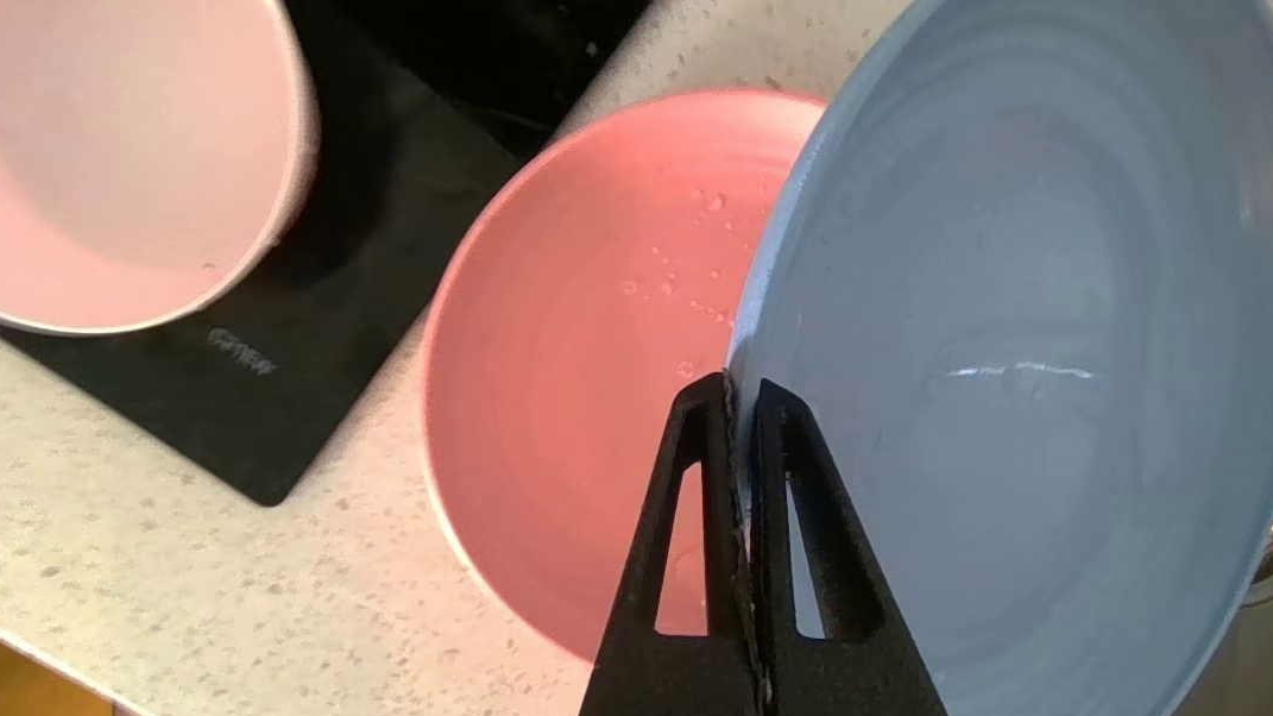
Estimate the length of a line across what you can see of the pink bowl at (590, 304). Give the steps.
Physical size ≈ 16.2 cm
Edges: (474, 569), (682, 95)
Size in the image = √((682 − 474)² + (569 − 95)²) = 518 px
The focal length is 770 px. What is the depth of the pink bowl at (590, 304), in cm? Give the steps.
Distance from the camera = focal length × physical size ÷ size in the image = 770 × 16.2 ÷ 518 = 24.1 cm
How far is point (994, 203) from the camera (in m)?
0.172
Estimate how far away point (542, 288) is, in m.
0.251
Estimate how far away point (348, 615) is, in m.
0.287
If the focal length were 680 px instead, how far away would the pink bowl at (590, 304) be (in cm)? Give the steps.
Distance from the camera = focal length × physical size ÷ size in the image = 680 × 16.2 ÷ 518 = 21.3 cm
